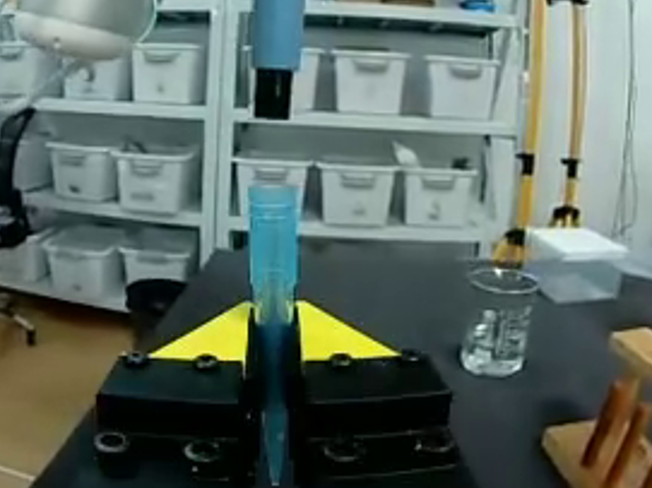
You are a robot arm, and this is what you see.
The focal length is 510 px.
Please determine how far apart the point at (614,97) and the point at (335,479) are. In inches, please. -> About 108.9 in.
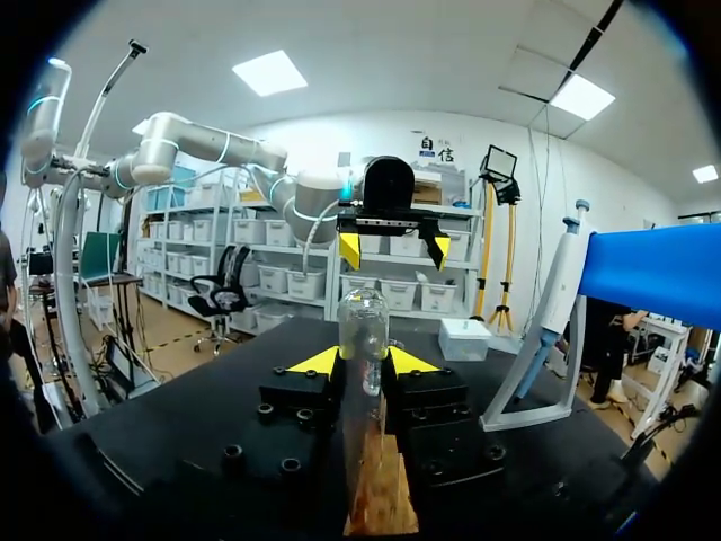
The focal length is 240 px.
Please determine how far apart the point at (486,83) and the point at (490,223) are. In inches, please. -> About 55.0 in.
